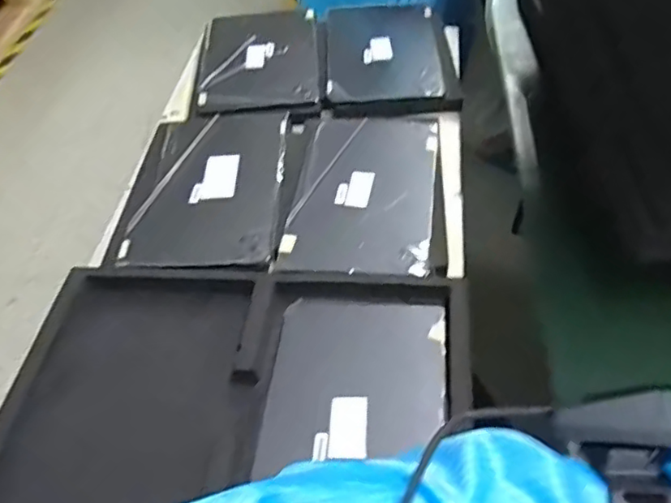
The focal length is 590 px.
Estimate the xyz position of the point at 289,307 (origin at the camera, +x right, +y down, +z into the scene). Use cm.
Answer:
(-4.7, 5.9, 62.5)

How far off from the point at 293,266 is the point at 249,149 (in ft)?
0.645

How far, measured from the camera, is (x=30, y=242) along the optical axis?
1520 millimetres

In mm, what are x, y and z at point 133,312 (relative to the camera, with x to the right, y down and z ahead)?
(-207, 63, 634)

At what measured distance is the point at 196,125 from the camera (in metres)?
0.816

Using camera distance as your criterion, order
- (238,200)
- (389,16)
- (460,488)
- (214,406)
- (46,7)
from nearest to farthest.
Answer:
(460,488), (214,406), (238,200), (389,16), (46,7)

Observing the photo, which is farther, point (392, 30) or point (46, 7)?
point (46, 7)

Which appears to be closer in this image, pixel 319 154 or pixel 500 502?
pixel 500 502

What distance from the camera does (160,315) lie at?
633mm

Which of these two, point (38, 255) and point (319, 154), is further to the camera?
point (38, 255)

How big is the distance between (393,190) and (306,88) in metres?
0.240

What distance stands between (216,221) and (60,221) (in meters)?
1.063

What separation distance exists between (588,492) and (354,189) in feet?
1.551

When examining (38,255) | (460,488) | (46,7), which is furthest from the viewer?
(46,7)

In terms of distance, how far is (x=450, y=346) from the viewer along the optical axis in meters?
0.577

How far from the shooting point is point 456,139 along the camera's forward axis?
78.3cm

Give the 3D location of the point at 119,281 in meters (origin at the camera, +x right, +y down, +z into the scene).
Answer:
(-0.224, 0.032, 0.645)

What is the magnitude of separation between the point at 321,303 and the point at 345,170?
184 millimetres

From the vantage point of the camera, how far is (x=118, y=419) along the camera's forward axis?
586 millimetres

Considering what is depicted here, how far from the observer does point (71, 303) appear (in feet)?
2.095

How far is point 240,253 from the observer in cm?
67.0

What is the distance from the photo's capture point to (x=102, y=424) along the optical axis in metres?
0.584

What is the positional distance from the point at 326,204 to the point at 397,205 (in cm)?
8.4
